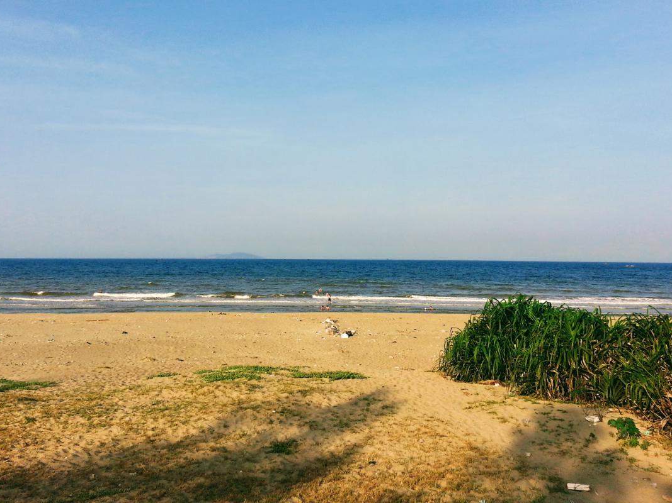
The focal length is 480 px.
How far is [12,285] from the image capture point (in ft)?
175

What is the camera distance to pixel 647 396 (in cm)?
790

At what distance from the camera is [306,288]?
53541 millimetres

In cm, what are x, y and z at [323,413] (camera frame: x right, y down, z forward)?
(-23, 295, 879)

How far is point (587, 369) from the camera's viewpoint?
29.9ft

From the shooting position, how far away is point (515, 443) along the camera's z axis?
7.53 meters

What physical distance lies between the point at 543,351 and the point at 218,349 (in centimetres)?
1102

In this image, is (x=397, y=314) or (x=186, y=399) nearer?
(x=186, y=399)

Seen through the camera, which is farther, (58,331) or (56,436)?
(58,331)

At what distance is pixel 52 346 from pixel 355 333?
11.5 meters

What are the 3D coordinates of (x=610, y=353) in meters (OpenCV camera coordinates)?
(5.04, 1.88, 8.92)

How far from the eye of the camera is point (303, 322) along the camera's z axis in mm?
24988

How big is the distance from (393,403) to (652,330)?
15.9 ft

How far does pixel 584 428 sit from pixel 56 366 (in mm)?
13131

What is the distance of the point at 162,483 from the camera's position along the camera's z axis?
613 centimetres

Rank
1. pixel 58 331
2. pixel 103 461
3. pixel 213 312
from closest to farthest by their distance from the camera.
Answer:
1. pixel 103 461
2. pixel 58 331
3. pixel 213 312

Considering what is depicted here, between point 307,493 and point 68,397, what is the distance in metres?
6.31

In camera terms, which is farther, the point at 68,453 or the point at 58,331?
the point at 58,331

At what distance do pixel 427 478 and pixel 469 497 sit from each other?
2.13 feet

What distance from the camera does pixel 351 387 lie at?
10617mm

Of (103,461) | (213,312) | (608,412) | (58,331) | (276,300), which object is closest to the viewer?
(103,461)

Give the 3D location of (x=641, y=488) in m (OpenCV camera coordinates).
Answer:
(3.77, 2.93, 6.00)

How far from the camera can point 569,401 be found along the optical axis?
361 inches
